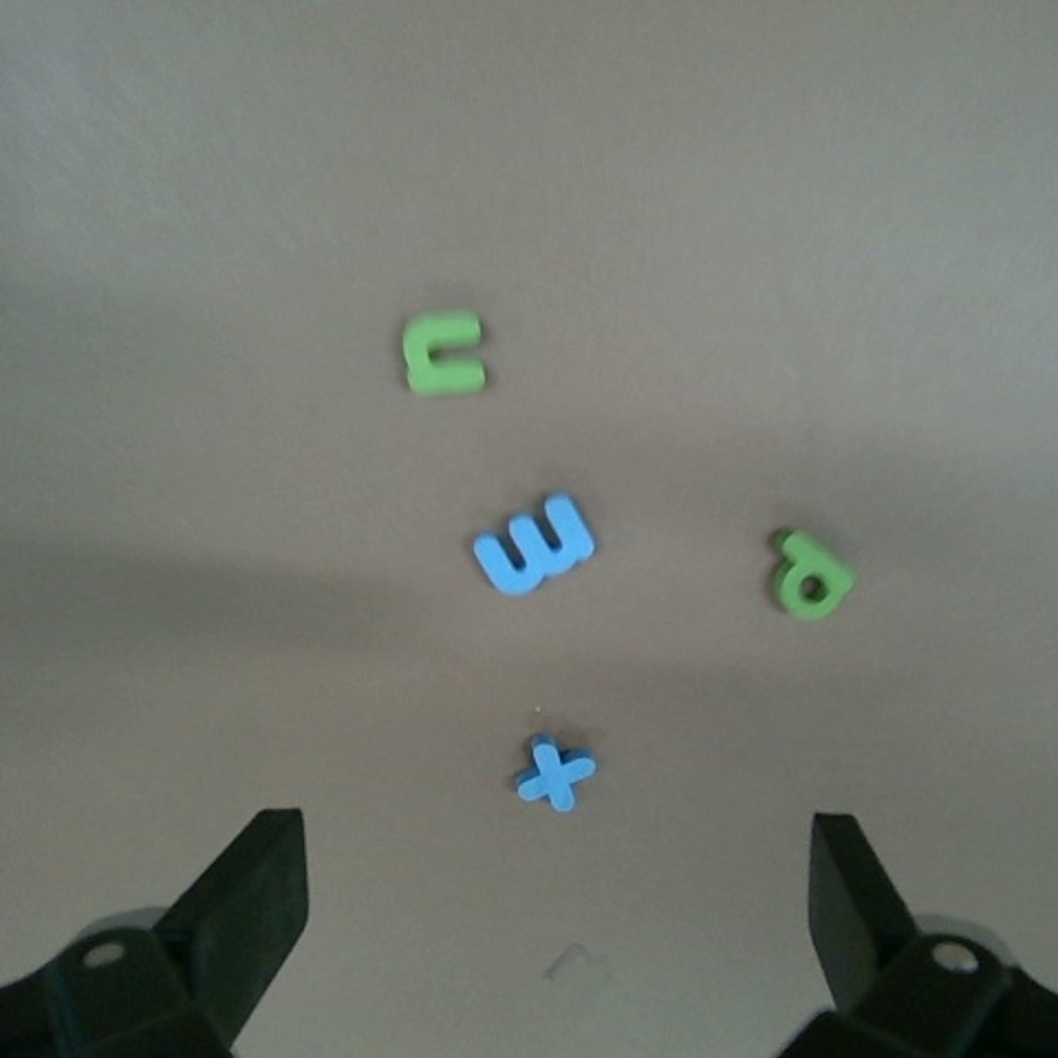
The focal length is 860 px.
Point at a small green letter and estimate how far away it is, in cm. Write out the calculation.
Position in the image: (812, 583)
Edge pixels: (779, 602), (824, 550)
Span in pixels = √((824 - 779)² + (602 - 550)²) = 69 px
Physical span ≈ 2.4 cm
Distance = focal length × physical span / span in pixels = 860 × 2.4 / 69 = 29.9 cm
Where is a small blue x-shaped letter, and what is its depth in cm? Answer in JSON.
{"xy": [556, 770], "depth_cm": 31.0}
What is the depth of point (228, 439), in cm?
26.9
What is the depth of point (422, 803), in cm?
31.4
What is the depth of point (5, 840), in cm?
29.3
